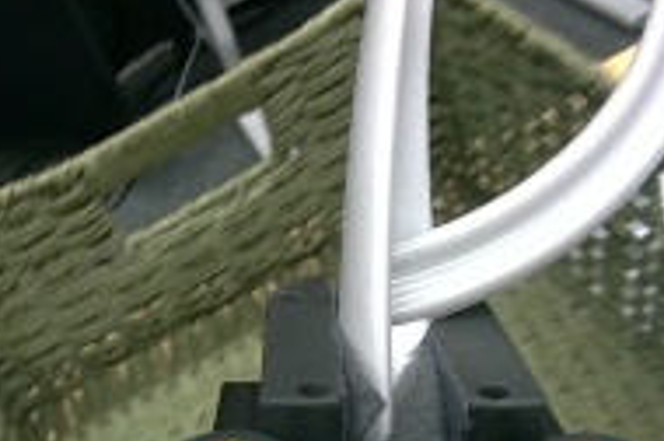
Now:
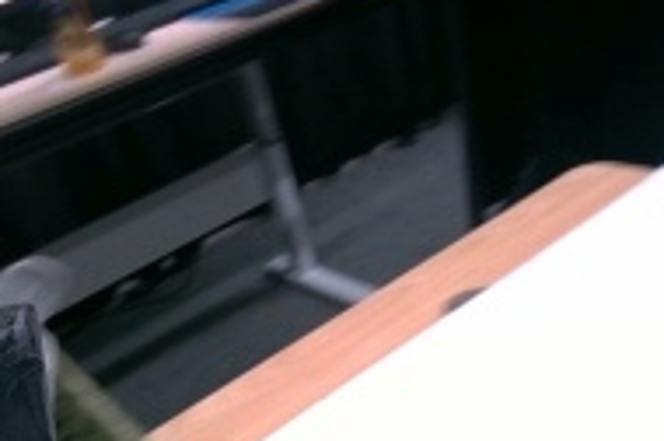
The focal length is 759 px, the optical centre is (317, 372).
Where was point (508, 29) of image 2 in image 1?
out of view
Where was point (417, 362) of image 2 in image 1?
out of view
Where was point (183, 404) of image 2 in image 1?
hidden
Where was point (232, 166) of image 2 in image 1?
out of view
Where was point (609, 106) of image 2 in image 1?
out of view
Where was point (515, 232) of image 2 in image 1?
out of view
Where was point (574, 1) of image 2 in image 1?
out of view
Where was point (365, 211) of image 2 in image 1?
out of view
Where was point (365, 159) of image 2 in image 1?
out of view
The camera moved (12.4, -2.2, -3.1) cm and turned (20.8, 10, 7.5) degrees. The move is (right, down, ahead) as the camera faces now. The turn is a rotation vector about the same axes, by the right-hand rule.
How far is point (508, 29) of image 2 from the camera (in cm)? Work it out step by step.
Match in image 1: out of view, so can't triangulate
Estimated depth ~ 130.4 cm
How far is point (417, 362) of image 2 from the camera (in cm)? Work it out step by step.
Match in image 1: out of view, so can't triangulate
Estimated depth ~ 48.2 cm
